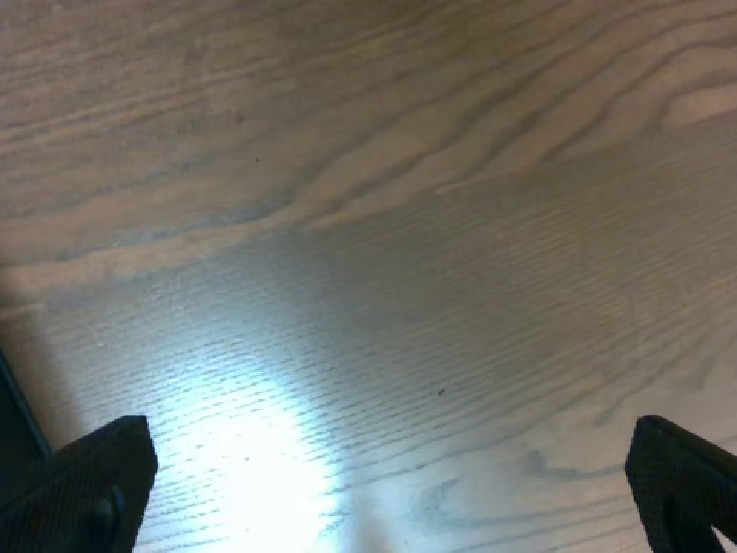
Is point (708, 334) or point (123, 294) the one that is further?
point (708, 334)

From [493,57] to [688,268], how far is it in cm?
18.6

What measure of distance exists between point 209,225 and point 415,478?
0.199m

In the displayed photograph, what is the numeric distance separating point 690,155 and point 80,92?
0.345m

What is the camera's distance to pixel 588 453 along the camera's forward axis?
331 mm

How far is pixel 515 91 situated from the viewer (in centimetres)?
27.6

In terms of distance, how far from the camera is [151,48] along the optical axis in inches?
9.75

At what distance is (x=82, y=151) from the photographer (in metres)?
0.253

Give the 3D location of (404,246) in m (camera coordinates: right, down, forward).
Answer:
(0.021, -0.017, 0.285)

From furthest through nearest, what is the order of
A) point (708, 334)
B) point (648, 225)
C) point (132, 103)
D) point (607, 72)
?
point (708, 334) > point (648, 225) > point (607, 72) > point (132, 103)

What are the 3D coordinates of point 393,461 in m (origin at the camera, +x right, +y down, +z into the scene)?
(0.016, 0.116, 0.311)

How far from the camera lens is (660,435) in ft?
0.274

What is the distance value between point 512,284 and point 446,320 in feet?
0.150

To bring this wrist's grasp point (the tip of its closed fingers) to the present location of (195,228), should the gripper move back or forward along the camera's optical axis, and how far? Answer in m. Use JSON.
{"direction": "forward", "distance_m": 0.173}

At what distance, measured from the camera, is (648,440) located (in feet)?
0.286

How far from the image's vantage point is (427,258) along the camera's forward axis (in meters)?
0.289

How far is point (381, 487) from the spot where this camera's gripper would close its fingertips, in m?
0.240

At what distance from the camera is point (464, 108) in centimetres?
27.4

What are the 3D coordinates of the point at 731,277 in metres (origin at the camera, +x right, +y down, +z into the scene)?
(0.242, 0.001, 0.320)

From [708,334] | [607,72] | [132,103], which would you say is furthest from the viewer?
[708,334]

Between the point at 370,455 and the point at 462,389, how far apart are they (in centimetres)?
7.0

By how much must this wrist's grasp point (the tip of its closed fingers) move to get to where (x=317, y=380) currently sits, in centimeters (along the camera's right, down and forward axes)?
(-3.3, 2.6, 19.9)

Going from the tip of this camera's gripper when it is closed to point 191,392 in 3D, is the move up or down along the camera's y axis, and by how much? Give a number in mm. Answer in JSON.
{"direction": "down", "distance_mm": 31}

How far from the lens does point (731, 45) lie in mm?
288

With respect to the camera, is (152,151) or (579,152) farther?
(579,152)

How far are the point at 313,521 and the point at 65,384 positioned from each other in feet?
0.542

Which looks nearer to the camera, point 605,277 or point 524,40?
point 524,40
